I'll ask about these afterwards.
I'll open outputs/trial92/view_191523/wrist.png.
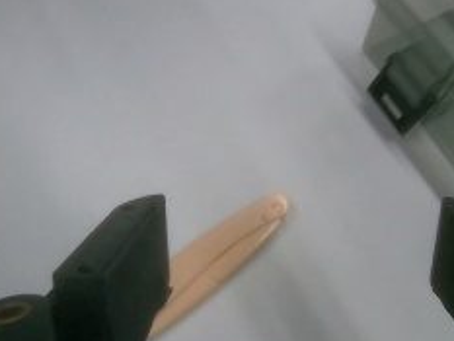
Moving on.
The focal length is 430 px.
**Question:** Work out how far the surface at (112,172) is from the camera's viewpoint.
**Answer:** 18.4 centimetres

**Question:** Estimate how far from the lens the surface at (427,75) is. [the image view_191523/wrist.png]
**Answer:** 16.1 centimetres

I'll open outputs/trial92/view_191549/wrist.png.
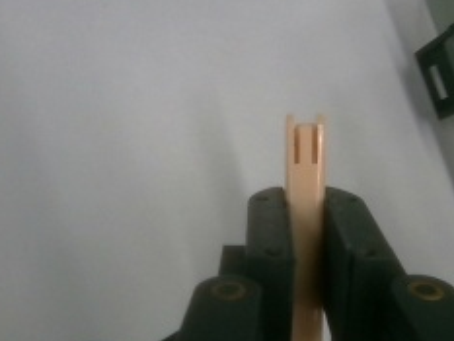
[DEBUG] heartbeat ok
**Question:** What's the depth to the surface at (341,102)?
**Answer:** 16.0 centimetres

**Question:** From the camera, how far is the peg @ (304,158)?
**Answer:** 8.4 centimetres

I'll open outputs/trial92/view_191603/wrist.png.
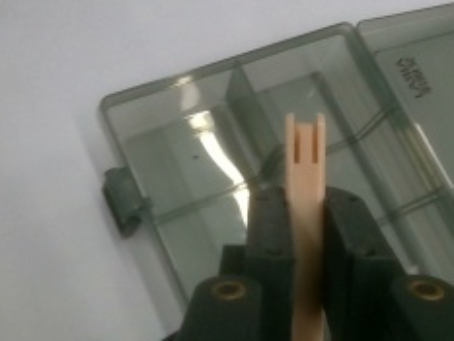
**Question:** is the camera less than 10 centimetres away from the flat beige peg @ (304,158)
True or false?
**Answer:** true

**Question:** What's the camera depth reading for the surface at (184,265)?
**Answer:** 20.4 centimetres

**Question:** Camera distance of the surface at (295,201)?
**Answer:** 8.5 centimetres

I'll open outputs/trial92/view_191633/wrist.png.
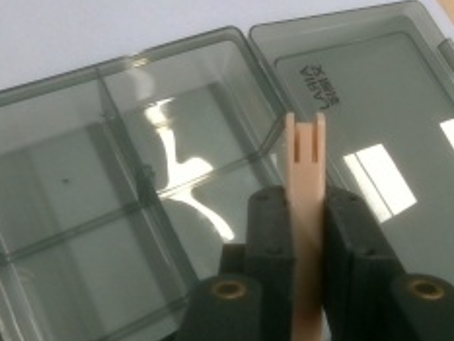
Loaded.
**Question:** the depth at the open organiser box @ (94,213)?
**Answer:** 19.3 centimetres

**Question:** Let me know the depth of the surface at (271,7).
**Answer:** 25.3 centimetres

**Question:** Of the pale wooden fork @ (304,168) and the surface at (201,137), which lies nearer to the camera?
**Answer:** the pale wooden fork @ (304,168)

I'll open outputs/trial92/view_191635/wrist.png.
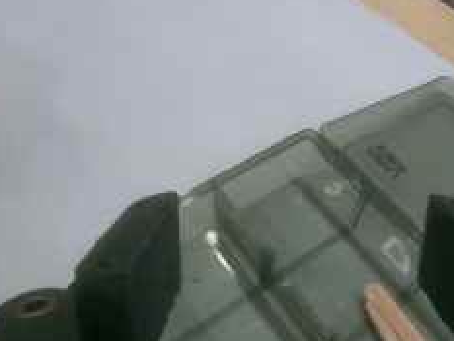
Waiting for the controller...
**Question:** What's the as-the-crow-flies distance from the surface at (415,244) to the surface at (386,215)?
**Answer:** 2.1 centimetres

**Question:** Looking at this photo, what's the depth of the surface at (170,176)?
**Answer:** 26.8 centimetres

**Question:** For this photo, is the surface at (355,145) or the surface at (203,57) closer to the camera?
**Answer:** the surface at (355,145)

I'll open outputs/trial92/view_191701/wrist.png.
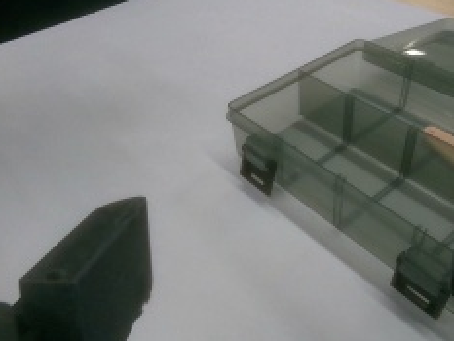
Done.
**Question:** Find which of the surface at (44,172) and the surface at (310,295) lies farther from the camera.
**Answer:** the surface at (44,172)

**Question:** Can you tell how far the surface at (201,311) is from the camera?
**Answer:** 21.4 centimetres

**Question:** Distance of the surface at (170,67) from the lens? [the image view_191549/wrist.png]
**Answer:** 16.3 centimetres

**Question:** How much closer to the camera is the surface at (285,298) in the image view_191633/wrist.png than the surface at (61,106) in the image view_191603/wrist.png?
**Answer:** 15.0 centimetres

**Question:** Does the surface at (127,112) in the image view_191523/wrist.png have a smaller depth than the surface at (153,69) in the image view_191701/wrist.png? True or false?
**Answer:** true

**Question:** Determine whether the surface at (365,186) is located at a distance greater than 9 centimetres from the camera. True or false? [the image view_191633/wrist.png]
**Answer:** true

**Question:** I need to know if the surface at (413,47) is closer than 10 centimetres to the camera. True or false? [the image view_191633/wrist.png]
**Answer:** false

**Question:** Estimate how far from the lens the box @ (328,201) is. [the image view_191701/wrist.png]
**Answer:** 23.0 centimetres

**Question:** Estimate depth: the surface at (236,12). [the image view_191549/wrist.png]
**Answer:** 16.5 centimetres

